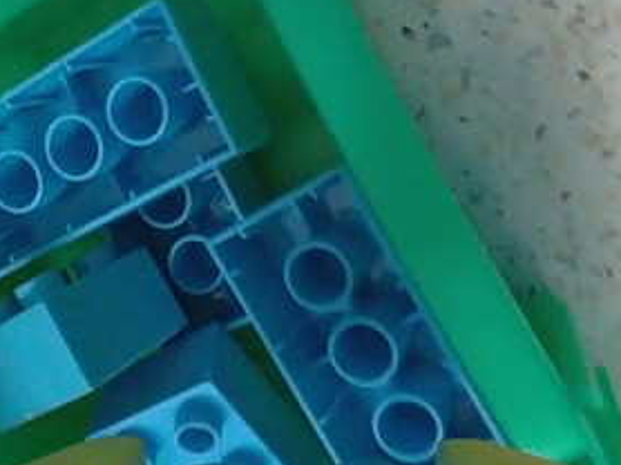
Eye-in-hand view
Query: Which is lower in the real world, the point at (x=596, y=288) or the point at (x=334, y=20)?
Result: point at (x=596, y=288)
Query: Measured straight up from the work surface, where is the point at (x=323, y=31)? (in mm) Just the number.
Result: 78
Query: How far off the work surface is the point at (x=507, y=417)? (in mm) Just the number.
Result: 78
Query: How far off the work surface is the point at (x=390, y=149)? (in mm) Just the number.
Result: 78
